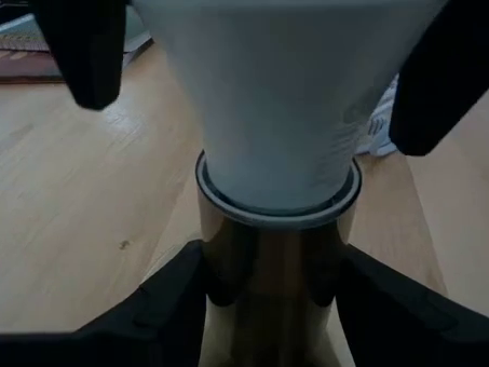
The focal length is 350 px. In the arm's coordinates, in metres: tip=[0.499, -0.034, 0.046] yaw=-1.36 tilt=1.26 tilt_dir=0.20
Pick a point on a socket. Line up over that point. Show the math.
Socket: pixel (272, 259)
Spot straight below the gripper: (262, 336)
Gap right in the image ≈ -0.003 m
Gap up in the image ≈ -0.024 m, ignoring height (the point only appears above the landing spot because of the viewpoint)
Image right, in the arm's axes = (cos(yaw), sin(yaw)) = (cos(-1.36), sin(-1.36)) = (0.209, -0.978)
Image up, in the arm's axes = (-sin(yaw), cos(yaw)) = (0.978, 0.209)
Move = gap right · image right + gap up · image up = -0.003 · (0.209, -0.978) + (-0.024) · (0.978, 0.209) = (-0.024, -0.002) m
Target = tip + move = (0.499, -0.034) + (-0.024, -0.002) = (0.475, -0.036) m
Distance to move = √((-0.024)² + (-0.002)²) = 0.024 m
Lined up before the move (within 0.02 m)? 0.024 ≥ 0.02, so no
